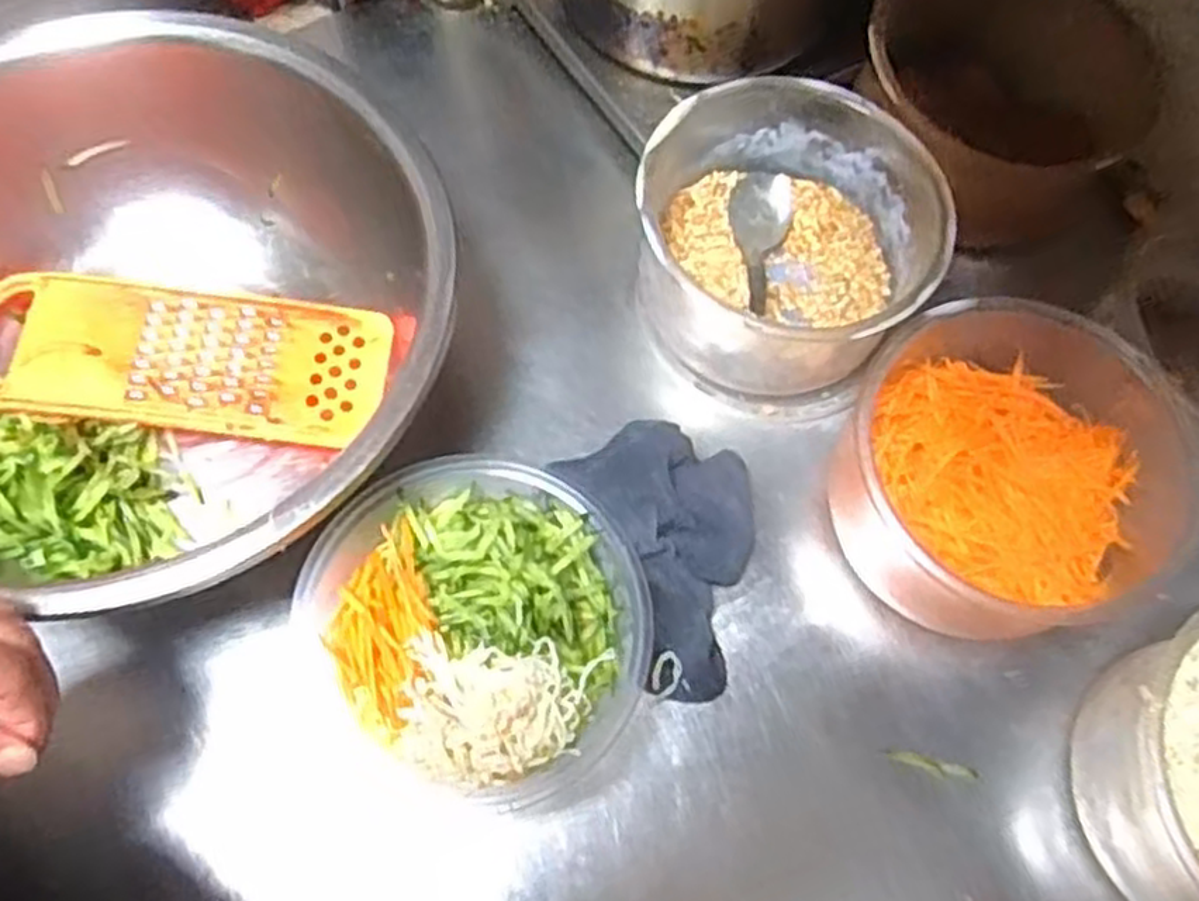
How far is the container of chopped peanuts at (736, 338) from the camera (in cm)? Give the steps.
Endpoints: (794, 76), (794, 415)
Actual span ≈ 20.5 cm
Apparent span = 415 − 76 = 339 px
Focal length ≈ 950 px
Depth = focal length × actual span / apparent span = 950 × 20.5 / 339 = 57.4 cm
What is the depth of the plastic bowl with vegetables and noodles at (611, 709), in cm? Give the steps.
Endpoints: (290, 634), (653, 634)
Actual span ≈ 18.2 cm
Apparent span = 653 − 290 = 363 px
Depth = focal length × actual span / apparent span = 950 × 18.2 / 363 = 47.6 cm
